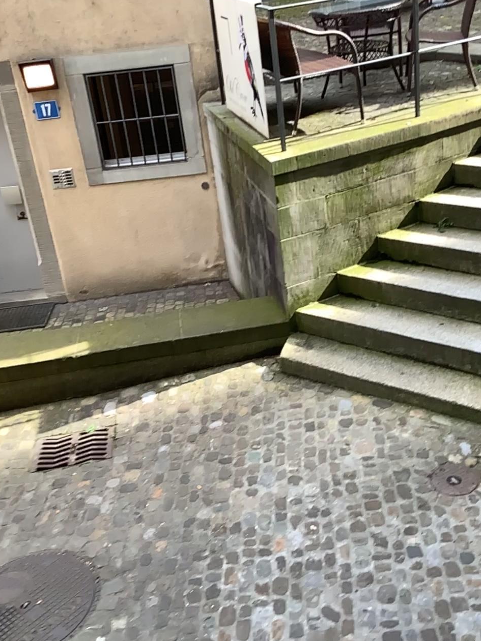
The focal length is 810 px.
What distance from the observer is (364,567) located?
3940 millimetres

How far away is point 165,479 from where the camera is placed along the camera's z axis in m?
4.87

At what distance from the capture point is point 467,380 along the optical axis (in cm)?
496

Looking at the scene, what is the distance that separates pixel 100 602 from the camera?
13.3 ft

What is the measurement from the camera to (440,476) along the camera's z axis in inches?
175

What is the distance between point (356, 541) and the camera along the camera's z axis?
411 cm

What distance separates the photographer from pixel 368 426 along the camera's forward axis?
4.99m

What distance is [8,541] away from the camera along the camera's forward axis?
456cm

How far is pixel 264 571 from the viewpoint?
404 cm
